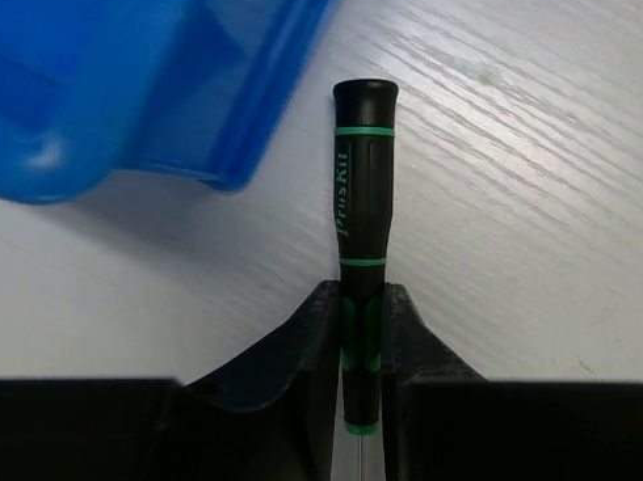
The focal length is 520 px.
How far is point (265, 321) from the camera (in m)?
0.153
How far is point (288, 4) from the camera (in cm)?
13.1
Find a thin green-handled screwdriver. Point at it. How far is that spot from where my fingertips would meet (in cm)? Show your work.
Where the fingertips would meet: at (362, 295), depth ≈ 14.9 cm
Thin green-handled screwdriver: at (362, 206), depth ≈ 13.7 cm
Forward = object depth − fingertip depth = 13.7 − 14.9 = -1.2 cm
Right of the fingertips ≈ 0.1 cm
Down from the fingertips ≈ -2.5 cm
Total distance = √(forward² + right² + down²) = √((-1.2)² + 0.1² + (-2.5)²) = 2.8 cm
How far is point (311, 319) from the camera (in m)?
0.112
